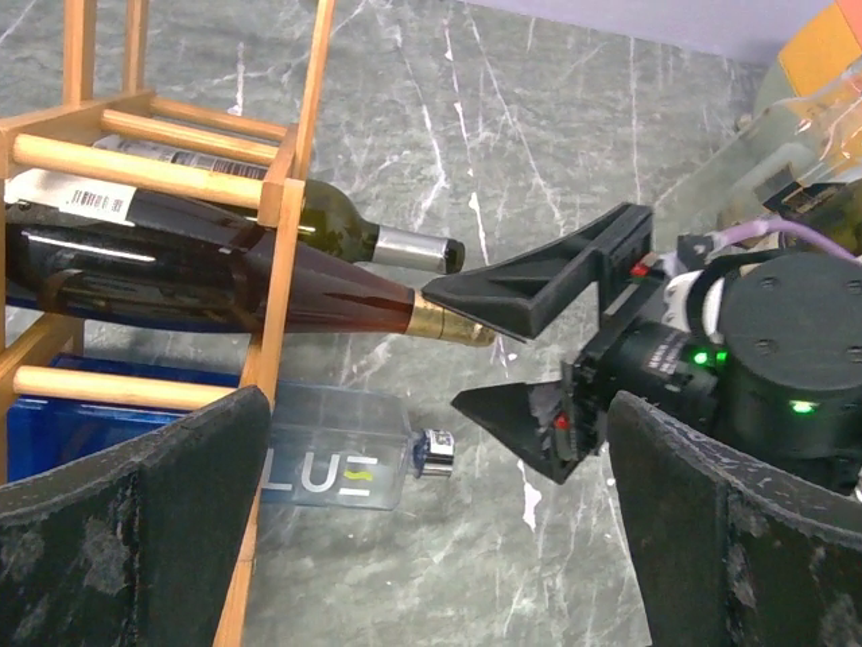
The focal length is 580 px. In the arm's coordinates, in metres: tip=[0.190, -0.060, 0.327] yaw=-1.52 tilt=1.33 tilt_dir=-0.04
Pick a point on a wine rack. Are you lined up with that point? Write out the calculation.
Wine rack: at (35, 140)
Spot straight below the gripper: (315, 508)
Offset right in the picture ≈ -0.143 m
Offset up in the picture ≈ 0.115 m
Picture right, in the arm's axes = (cos(yaw), sin(yaw)) = (cos(-1.52), sin(-1.52)) = (0.051, -0.999)
Picture up, in the arm's axes = (-sin(yaw), cos(yaw)) = (0.999, 0.051)
Move = offset right × picture right + offset up × picture up = -0.143 × (0.051, -0.999) + 0.115 × (0.999, 0.051) = (0.108, 0.149) m
Goal = tip + move = (0.190, -0.060) + (0.108, 0.149) = (0.298, 0.089) m
Distance to move = √(0.108² + 0.149²) = 0.184 m
Lined up (within 0.02 m)? 0.184 ≥ 0.02, so no
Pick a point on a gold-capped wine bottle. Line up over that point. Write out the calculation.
Gold-capped wine bottle: at (142, 259)
Spot straight below the gripper: (315, 508)
Offset right in the picture ≈ -0.110 m
Offset up in the picture ≈ 0.104 m
Picture right, in the arm's axes = (cos(yaw), sin(yaw)) = (cos(-1.52), sin(-1.52)) = (0.051, -0.999)
Picture up, in the arm's axes = (-sin(yaw), cos(yaw)) = (0.999, 0.051)
Move = offset right × picture right + offset up × picture up = -0.110 × (0.051, -0.999) + 0.104 × (0.999, 0.051) = (0.098, 0.115) m
Goal = tip + move = (0.190, -0.060) + (0.098, 0.115) = (0.288, 0.055) m
Distance to move = √(0.098² + 0.115²) = 0.151 m
Already lined up (within 0.02 m)? 0.151 ≥ 0.02, so no
